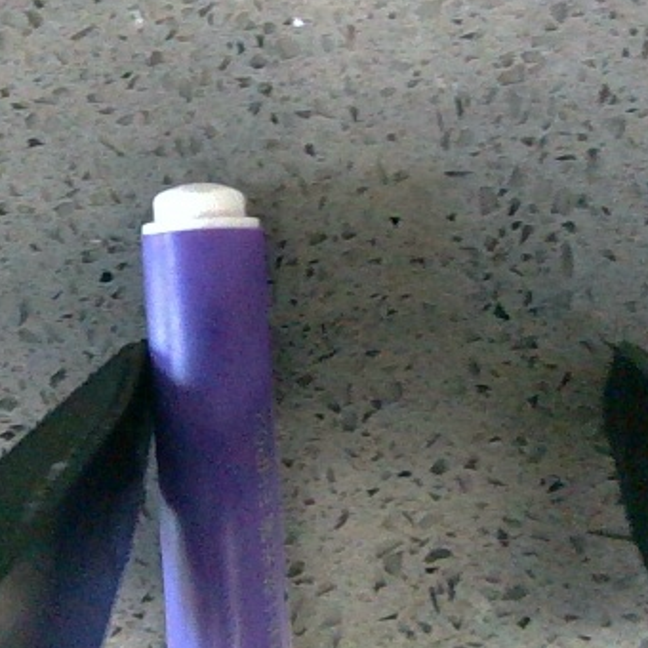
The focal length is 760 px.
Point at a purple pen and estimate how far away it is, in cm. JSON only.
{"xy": [202, 246], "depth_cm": 9.1}
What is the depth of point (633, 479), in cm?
9.4
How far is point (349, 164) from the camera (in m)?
0.105
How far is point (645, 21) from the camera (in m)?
0.106
